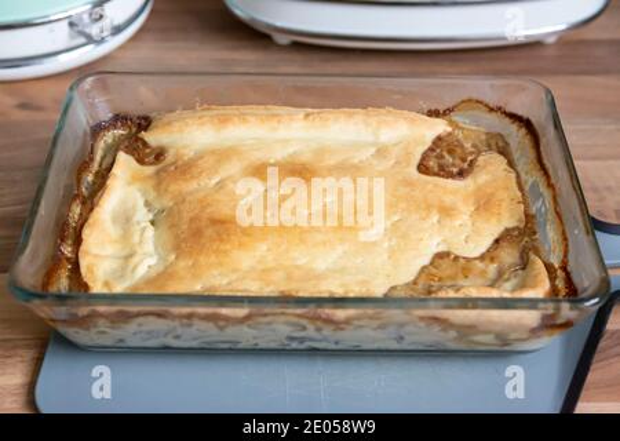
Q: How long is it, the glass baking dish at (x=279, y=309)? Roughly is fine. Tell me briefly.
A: Looks like 32 cm.
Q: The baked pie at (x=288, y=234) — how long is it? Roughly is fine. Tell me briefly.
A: 28 cm or so.
